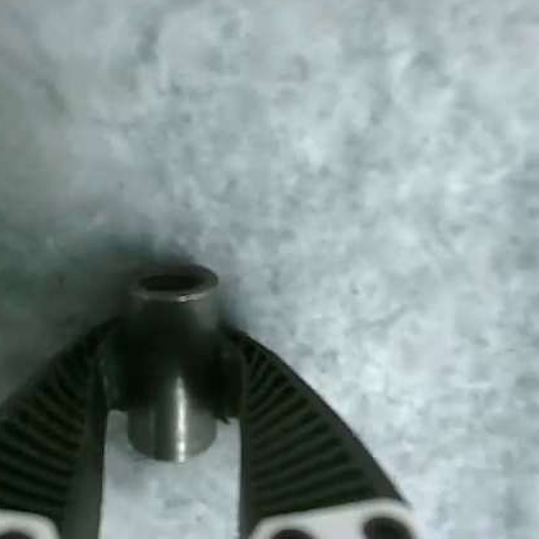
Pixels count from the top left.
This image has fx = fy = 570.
Do you know how wide the dark metal sleeve at (170,308) is in cm? Digits only. 1.7
Please report the distance between the lens and the dark metal sleeve at (170,308). (in cm) Digits only. 9.7
How big is the dark metal sleeve at (170,308) along its longest side in cm? Digits only. 3.4
